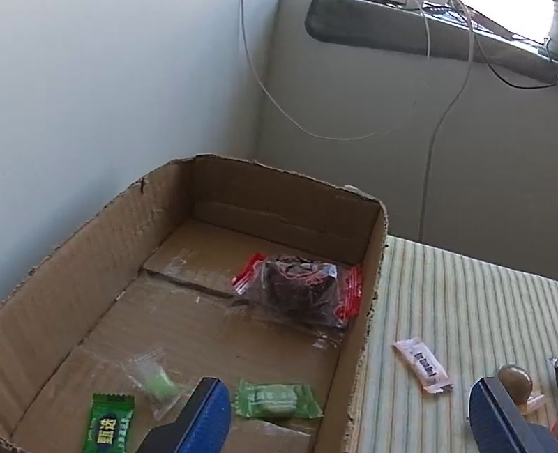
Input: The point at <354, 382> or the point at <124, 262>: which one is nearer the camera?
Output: Of the point at <354, 382> and the point at <124, 262>, the camera is closer to the point at <354, 382>.
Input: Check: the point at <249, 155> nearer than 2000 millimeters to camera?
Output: yes
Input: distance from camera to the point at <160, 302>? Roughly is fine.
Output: The point at <160, 302> appears at a camera distance of 278 millimeters.
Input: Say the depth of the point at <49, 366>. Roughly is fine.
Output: Measured from the camera, the point at <49, 366> is 212 millimeters away.
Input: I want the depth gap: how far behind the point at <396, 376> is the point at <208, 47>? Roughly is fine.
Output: Taking the point at <396, 376> as the reference, the point at <208, 47> is farther away by 184 millimeters.
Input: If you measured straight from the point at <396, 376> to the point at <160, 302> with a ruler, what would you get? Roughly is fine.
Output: A straight line from the point at <396, 376> to the point at <160, 302> would be 162 millimeters long.
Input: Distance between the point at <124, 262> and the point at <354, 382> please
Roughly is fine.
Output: The actual distance between the point at <124, 262> and the point at <354, 382> is close to 183 millimeters.
